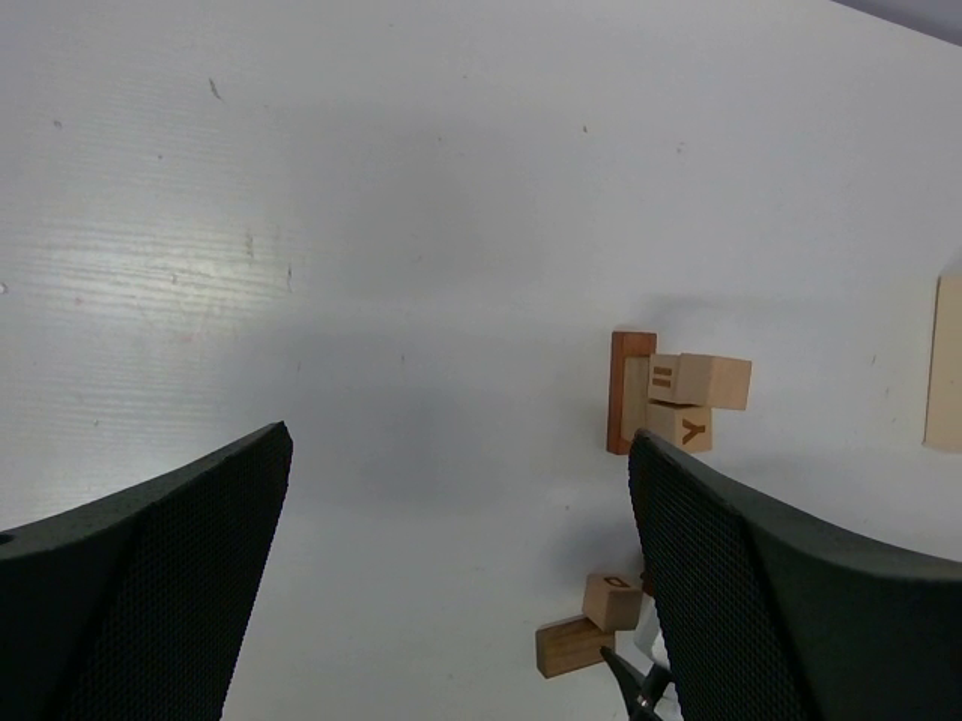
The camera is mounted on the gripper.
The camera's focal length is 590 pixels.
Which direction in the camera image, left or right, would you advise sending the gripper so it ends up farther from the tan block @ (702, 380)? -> left
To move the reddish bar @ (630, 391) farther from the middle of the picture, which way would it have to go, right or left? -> right
